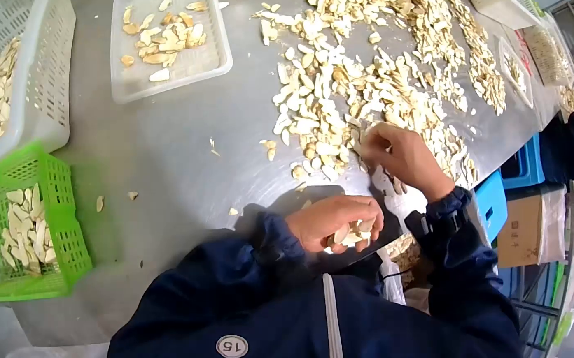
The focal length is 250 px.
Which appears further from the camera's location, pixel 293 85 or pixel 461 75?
pixel 461 75

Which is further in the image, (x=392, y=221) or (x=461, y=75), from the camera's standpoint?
(x=461, y=75)

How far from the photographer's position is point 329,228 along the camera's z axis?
1.082 ft

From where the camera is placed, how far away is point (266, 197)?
1.272ft

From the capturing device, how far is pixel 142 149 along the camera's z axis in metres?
0.354

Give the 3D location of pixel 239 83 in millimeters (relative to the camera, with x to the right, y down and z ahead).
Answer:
(-79, -157, 390)

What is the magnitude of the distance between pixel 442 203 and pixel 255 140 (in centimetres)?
30.2

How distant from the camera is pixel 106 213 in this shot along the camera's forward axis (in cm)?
34.2

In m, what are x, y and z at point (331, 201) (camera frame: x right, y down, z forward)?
(0.060, 0.030, 0.339)

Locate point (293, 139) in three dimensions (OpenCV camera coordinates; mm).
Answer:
(11, -63, 403)

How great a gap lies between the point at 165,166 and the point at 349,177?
30.0 centimetres

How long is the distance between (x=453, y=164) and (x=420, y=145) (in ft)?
0.734

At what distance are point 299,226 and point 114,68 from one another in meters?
0.388

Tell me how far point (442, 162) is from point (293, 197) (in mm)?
326

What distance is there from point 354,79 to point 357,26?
14.2 centimetres

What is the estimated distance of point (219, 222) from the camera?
1.211 ft

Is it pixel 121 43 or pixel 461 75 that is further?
pixel 461 75

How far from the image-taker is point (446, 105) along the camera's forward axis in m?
0.490

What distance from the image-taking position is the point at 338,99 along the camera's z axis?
429mm

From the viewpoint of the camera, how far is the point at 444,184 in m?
0.324

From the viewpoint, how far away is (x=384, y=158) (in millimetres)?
365
